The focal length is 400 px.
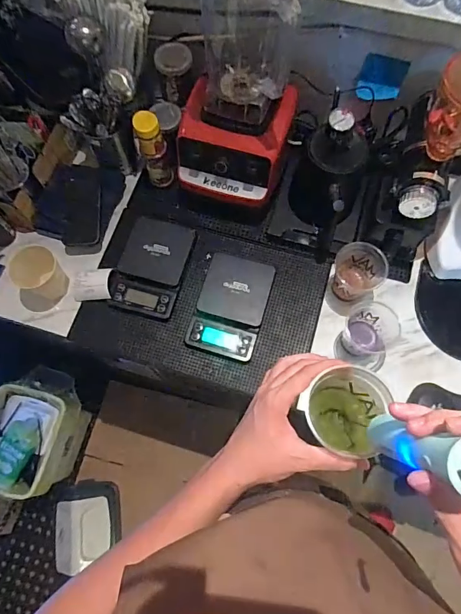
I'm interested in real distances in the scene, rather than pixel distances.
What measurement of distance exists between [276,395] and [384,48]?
637 mm

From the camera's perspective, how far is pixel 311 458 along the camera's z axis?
1.298ft

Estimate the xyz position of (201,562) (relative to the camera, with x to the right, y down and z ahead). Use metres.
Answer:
(-0.023, 0.197, 0.307)

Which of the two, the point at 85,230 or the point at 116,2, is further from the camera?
the point at 85,230

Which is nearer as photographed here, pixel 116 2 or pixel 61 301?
pixel 116 2

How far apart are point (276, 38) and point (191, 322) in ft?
1.524

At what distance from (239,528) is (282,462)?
3.01 inches

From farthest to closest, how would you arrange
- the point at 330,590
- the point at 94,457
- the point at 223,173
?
the point at 94,457 > the point at 223,173 > the point at 330,590

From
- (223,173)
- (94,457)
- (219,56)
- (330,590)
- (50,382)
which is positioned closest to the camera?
(330,590)

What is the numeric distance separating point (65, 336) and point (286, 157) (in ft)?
1.847

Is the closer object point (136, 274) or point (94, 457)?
point (136, 274)

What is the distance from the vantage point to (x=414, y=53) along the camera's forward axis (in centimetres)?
66.8

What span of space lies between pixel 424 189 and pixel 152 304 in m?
0.499

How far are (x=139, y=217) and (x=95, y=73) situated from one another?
0.852 ft

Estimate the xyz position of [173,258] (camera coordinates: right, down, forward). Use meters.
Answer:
(-0.111, -0.094, 0.769)

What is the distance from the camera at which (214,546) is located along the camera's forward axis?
0.324 meters

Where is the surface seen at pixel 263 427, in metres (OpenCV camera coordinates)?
(0.034, 0.122, 0.402)

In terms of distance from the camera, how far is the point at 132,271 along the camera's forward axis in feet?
2.473

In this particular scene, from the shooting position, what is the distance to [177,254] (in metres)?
0.771

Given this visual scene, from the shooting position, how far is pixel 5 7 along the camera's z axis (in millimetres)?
690

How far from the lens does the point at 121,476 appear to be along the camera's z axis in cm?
133.2

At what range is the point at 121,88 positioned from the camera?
65.7 cm

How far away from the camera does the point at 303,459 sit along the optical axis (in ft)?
1.300
